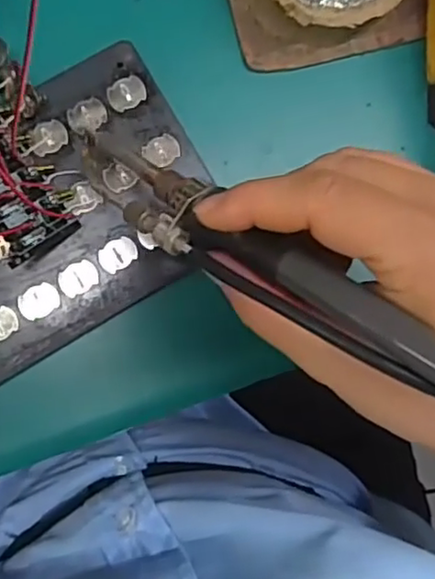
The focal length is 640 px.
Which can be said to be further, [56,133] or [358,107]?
[358,107]

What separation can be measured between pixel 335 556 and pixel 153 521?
9.6cm

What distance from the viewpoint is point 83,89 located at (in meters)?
0.30

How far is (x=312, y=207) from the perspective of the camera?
198 mm

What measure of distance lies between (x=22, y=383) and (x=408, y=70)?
0.831 ft

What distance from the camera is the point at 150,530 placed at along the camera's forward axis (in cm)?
29.2

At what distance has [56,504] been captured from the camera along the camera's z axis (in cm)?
38.4

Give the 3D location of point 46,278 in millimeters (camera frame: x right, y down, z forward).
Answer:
(-79, -5, 294)

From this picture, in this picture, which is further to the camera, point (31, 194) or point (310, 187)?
point (31, 194)

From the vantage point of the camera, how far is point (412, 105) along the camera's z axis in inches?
13.06

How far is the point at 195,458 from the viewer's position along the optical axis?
402 mm

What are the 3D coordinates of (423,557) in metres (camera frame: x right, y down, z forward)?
(0.068, 0.089, 0.221)

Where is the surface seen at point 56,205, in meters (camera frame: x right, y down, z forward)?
(-0.073, -0.038, 0.287)

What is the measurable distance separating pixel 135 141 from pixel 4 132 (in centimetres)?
5.9

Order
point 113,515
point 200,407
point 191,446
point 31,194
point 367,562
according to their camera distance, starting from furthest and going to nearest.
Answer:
point 200,407, point 191,446, point 113,515, point 31,194, point 367,562

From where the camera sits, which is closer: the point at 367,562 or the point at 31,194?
the point at 367,562

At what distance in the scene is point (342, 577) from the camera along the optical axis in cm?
22.1

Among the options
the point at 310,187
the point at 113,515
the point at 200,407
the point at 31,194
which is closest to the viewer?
the point at 310,187

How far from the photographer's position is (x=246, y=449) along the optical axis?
0.42 meters

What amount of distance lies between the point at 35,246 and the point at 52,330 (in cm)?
4.3

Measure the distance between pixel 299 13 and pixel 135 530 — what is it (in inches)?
9.74

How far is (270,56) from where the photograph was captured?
319 millimetres
